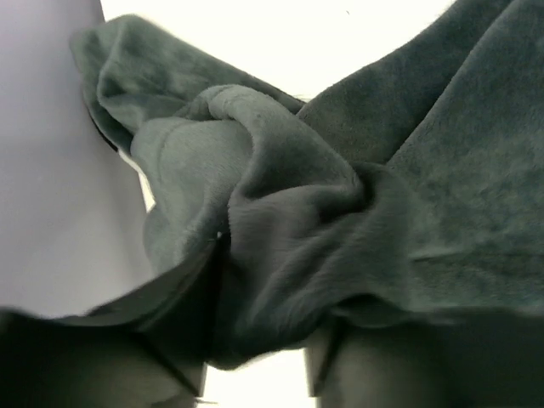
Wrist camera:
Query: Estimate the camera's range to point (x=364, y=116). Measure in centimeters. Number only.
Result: 20.4
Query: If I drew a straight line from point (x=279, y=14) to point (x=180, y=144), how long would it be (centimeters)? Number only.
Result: 12.9
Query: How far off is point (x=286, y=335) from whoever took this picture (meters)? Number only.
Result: 0.100
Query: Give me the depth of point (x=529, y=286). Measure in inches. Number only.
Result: 7.9
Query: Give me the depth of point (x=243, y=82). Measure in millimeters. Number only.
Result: 243
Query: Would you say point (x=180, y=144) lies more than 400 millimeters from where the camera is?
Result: Nope
